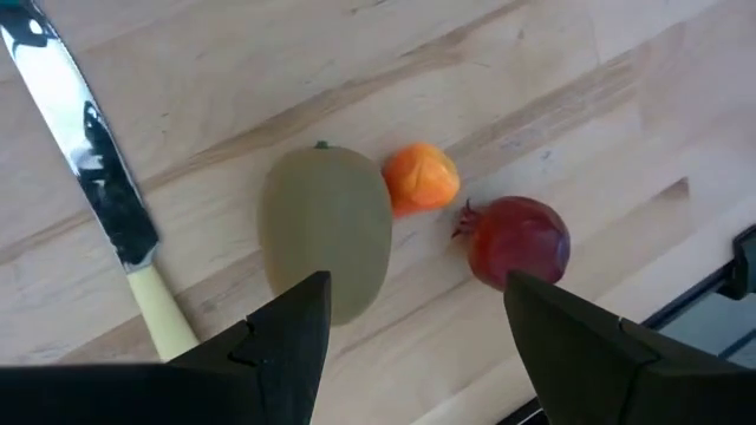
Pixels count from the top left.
**Question:** Along the line the hand is pointing, how far ahead of the fingertips does the cream-handled knife at x=56, y=84 lie? (Unit: millimetres)
**Answer:** 39 mm

**Question:** Along the line the hand is pointing, how far ahead of the fingertips does the tan-green oval fruit at x=324, y=213 lie? (Unit: millimetres)
**Answer:** 25 mm

**Question:** left or right of the gripper, the tan-green oval fruit at x=324, y=213?
**Answer:** left

**Question:** which direction should the robot hand go, and how much, to face the cream-handled knife at x=56, y=84 straight on
(Unit: millimetres)
**Answer:** 120 mm left / 54 mm up

**Question:** on the wrist cam picture how far up or down is the tan-green oval fruit at x=324, y=213 from where the fingers aim
(Unit: millimetres)
**Answer:** 13 mm up

